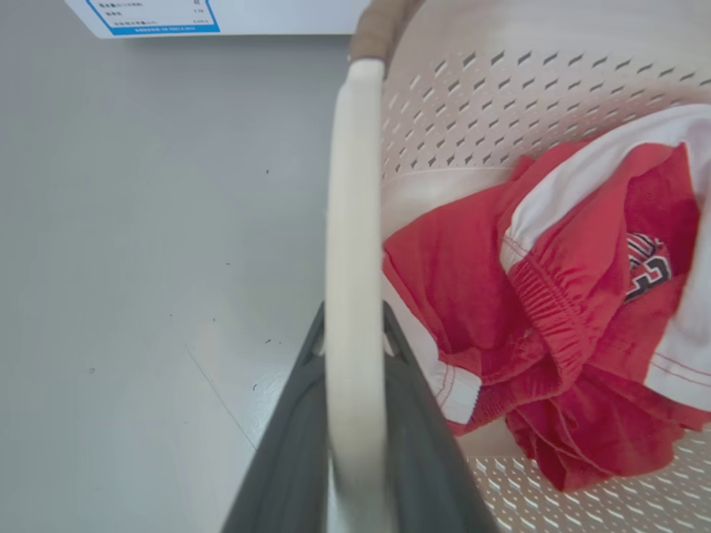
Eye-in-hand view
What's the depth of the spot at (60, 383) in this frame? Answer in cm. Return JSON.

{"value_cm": 22.1}

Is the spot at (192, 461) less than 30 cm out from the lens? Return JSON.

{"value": true}

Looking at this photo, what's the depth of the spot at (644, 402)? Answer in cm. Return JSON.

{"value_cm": 16.2}

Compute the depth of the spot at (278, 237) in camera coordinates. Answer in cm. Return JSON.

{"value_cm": 24.6}

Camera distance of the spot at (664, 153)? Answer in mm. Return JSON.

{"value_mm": 176}

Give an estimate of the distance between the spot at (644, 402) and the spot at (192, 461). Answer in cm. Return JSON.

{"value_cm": 25.5}

